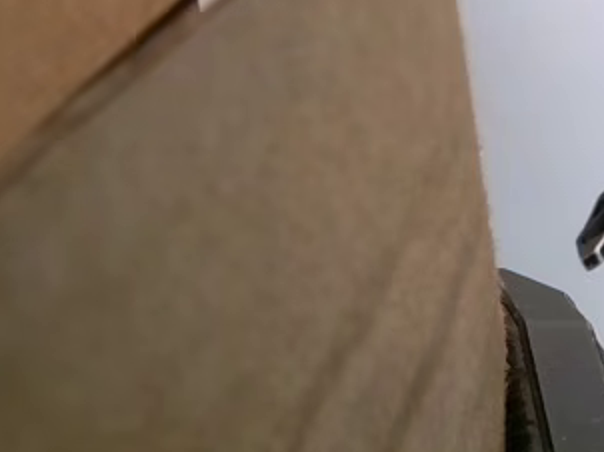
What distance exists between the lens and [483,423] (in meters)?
0.060

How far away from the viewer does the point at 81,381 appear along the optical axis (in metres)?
0.044

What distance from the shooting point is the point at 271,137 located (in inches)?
2.06

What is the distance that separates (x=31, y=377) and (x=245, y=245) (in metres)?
0.015

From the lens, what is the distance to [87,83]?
1.87 inches

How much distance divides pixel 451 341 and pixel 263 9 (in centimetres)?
2.7

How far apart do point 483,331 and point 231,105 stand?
26 millimetres

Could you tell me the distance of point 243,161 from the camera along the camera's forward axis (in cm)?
5.1

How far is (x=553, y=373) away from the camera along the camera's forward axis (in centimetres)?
6.9

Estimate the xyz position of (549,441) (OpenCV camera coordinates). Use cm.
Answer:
(2.1, 1.8, 6.4)

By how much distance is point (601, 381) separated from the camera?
0.226 ft

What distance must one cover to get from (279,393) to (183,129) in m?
0.018

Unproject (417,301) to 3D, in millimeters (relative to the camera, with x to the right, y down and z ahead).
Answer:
(9, 5, 58)

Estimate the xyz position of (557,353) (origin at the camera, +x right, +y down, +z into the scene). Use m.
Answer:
(0.024, 0.012, 0.071)

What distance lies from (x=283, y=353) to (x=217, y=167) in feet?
0.043

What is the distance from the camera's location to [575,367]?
2.75 inches

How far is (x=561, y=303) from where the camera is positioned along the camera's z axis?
0.257ft
